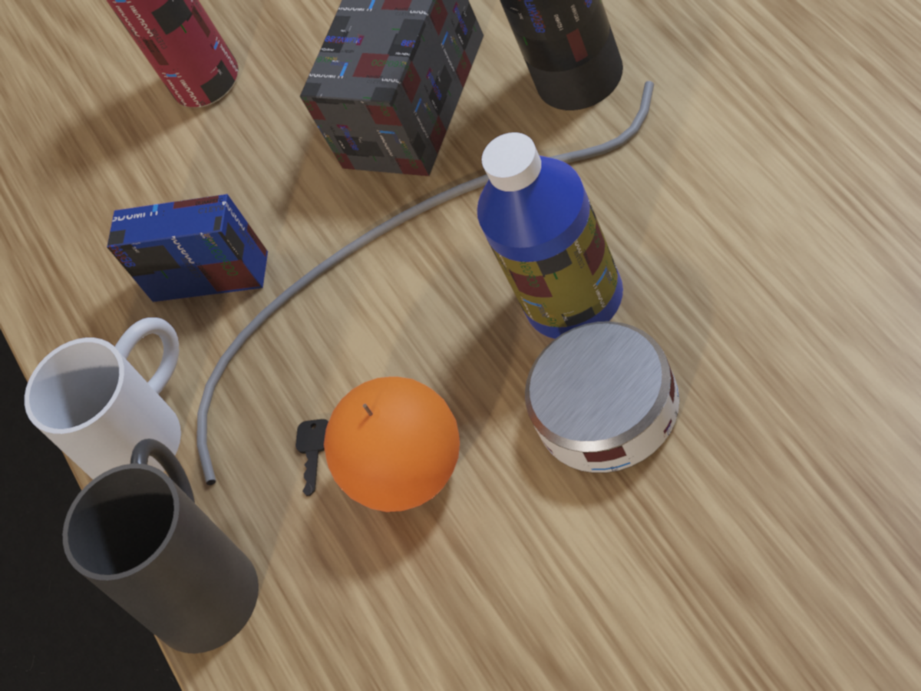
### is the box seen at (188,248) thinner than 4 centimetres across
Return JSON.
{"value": false}

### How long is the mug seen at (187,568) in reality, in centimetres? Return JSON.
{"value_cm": 12.7}

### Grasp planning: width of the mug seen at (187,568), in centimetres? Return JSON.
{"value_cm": 6.9}

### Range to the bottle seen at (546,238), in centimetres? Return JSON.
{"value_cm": 93.2}

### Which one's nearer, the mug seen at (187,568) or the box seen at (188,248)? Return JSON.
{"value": "mug"}

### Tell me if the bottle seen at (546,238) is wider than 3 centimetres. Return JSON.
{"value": true}

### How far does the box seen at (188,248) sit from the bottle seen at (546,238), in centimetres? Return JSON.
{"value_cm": 26.4}

